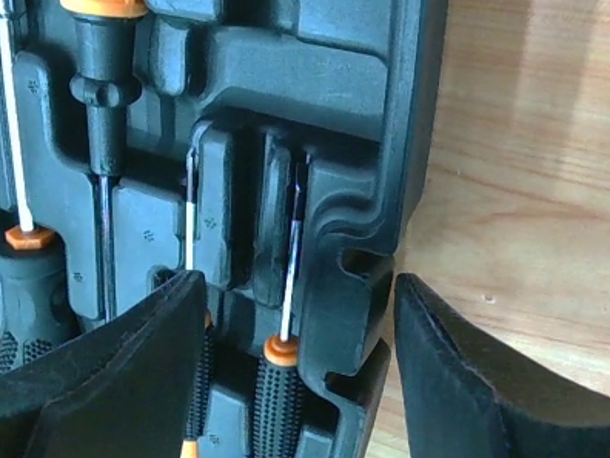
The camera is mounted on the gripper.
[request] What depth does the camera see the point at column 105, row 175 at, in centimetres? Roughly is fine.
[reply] roughly 15 cm
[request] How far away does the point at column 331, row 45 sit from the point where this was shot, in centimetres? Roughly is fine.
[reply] roughly 12 cm
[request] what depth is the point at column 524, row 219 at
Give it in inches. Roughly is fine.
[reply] roughly 6 in
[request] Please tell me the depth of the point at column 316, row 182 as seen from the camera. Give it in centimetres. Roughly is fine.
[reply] roughly 13 cm
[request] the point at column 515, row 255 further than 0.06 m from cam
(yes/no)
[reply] yes
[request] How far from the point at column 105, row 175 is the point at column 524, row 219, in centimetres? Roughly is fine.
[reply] roughly 10 cm
